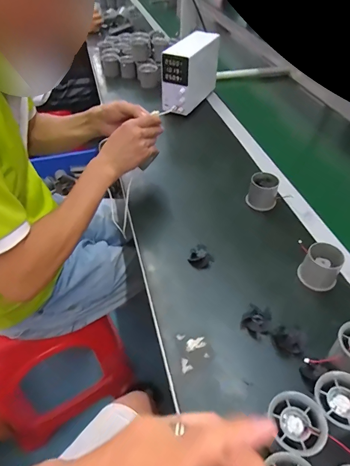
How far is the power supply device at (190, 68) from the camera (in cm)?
89.6
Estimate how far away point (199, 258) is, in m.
0.533
